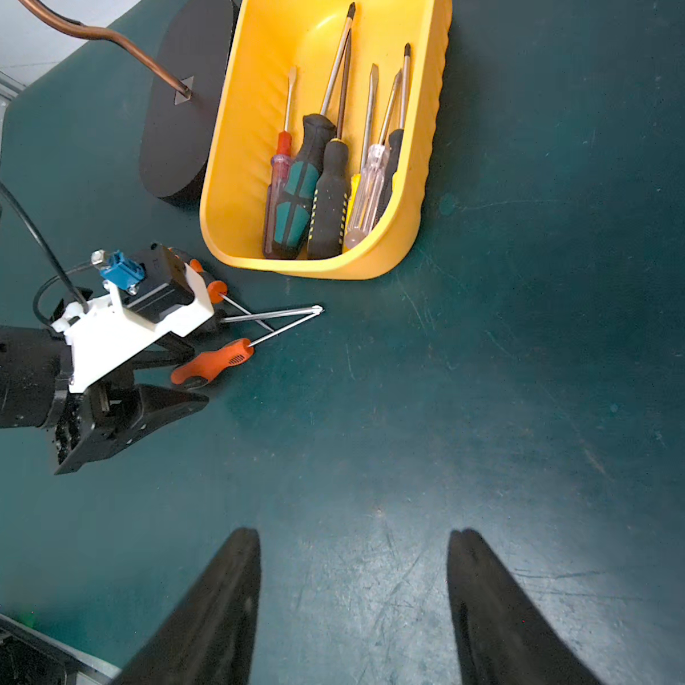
the shallow yellow plastic storage box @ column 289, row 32 along-axis distance ahead of gripper: 349 mm
wrist-cam fingertip alignment to the black-handled screwdriver @ column 297, row 196: 33 mm left, 46 mm up
Camera frame vertical offset sign from the tool axis for the shallow yellow plastic storage box: up
lateral correction for the shallow yellow plastic storage box: 45 mm left
the black-handled screwdriver @ column 297, row 196 ahead of fingertips along the approach axis: 251 mm
